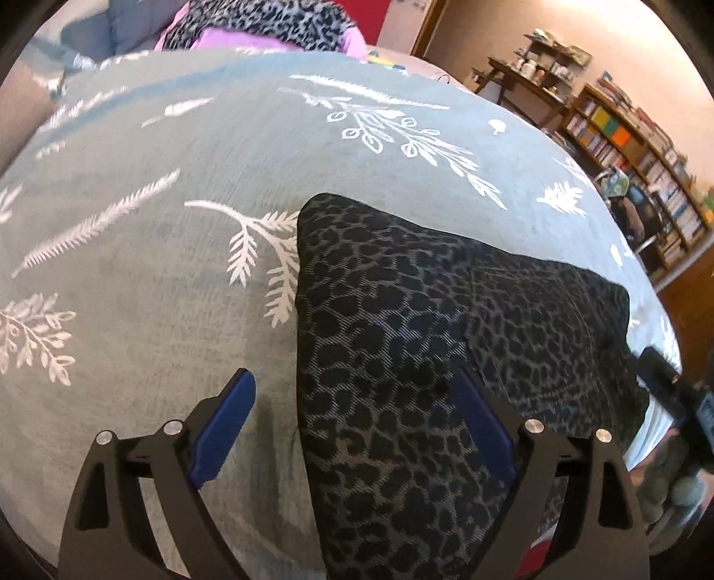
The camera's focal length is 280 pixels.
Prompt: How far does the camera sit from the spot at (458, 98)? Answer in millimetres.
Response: 475 millimetres from the camera.

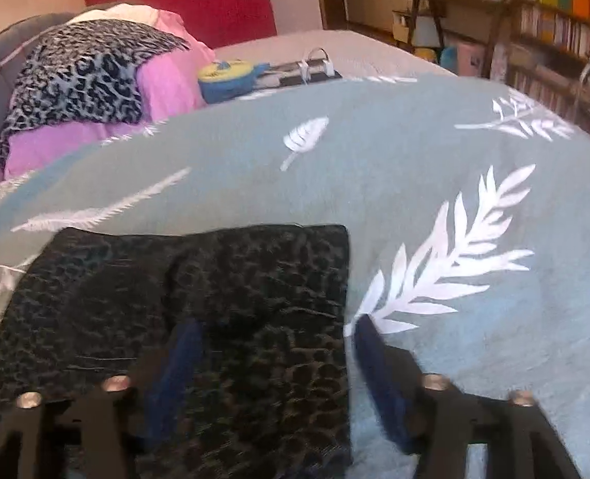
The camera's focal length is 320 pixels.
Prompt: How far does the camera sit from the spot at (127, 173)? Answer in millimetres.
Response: 379 millimetres from the camera.

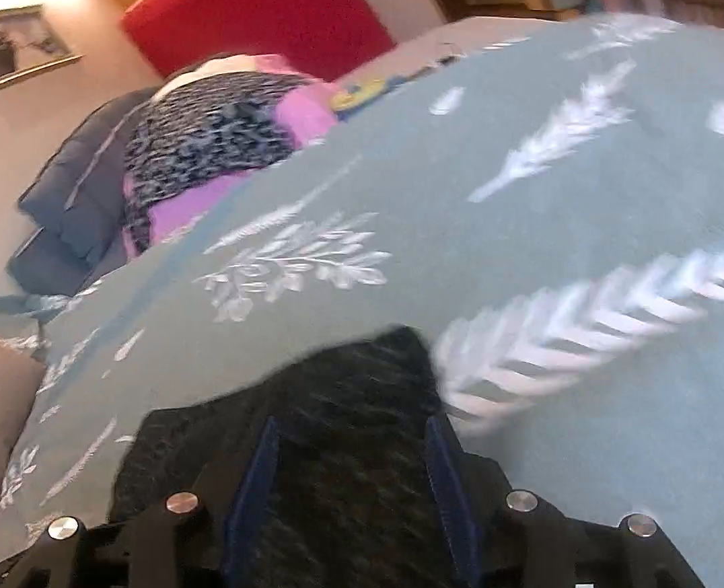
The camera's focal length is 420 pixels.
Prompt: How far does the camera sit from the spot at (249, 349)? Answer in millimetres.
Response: 392 millimetres from the camera.

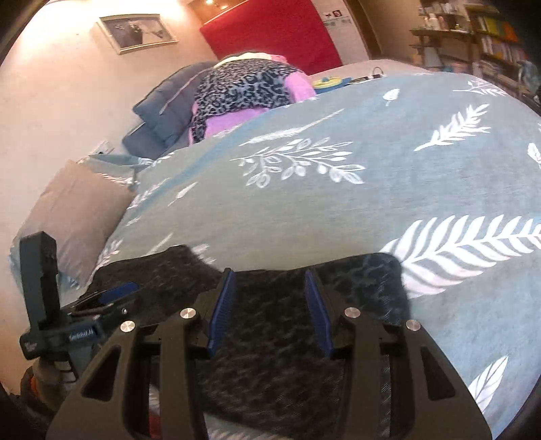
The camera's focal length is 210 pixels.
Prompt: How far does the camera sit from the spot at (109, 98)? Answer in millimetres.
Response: 970 millimetres from the camera.

